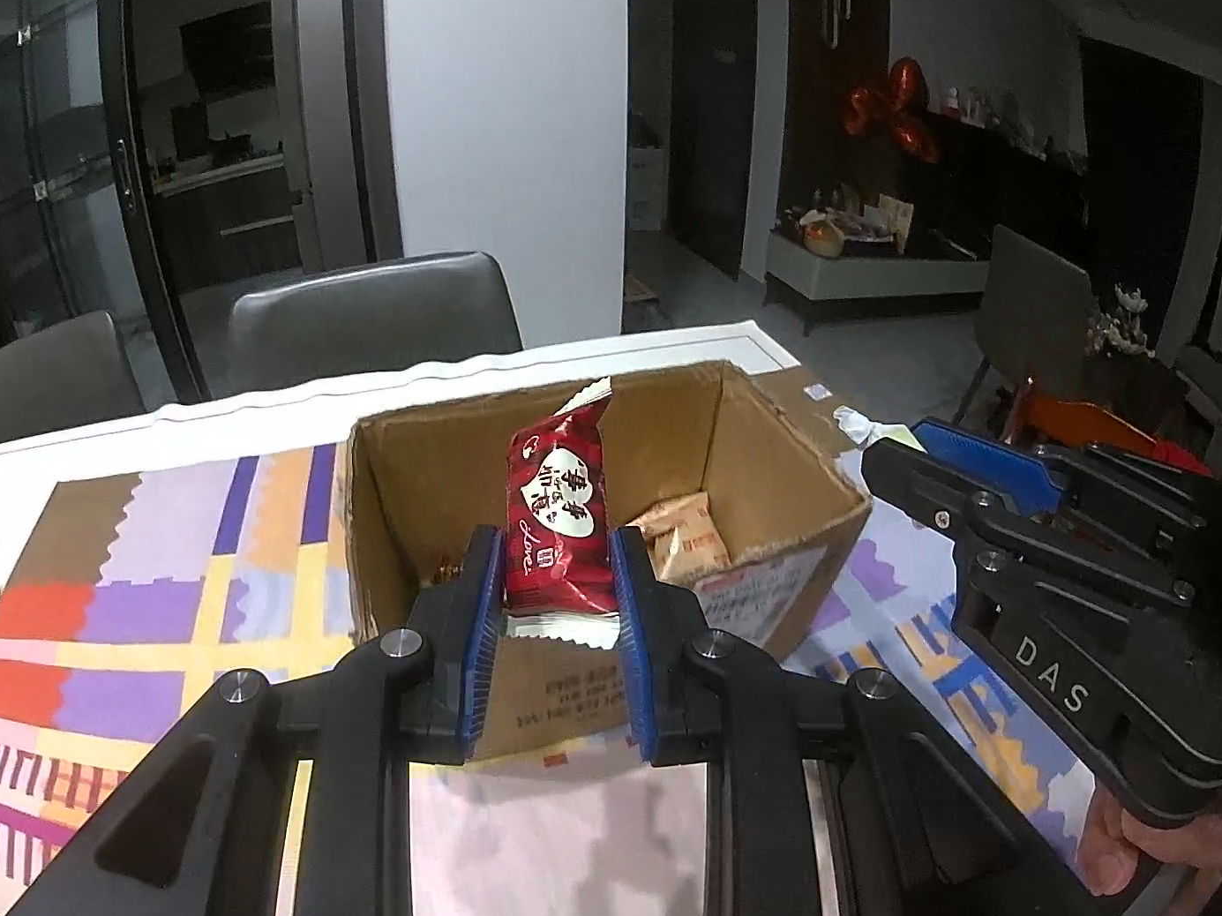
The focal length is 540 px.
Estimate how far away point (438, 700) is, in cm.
7.1
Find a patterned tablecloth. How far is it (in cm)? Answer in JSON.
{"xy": [120, 599], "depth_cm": 33.4}
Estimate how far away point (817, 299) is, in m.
2.24
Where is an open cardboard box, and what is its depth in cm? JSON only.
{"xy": [774, 476], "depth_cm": 30.3}
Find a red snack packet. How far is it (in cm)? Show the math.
Location: (557, 511)
Edges: (505, 499), (605, 497)
Size in pixels = sqrt((605 - 505)**2 + (499 - 497)**2) = 100 px
Real size ~ 2.2 cm
Distance from the camera = focal length * real size / size in pixels = 540 * 2.2 / 100 = 11.9 cm
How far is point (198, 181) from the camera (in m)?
2.55
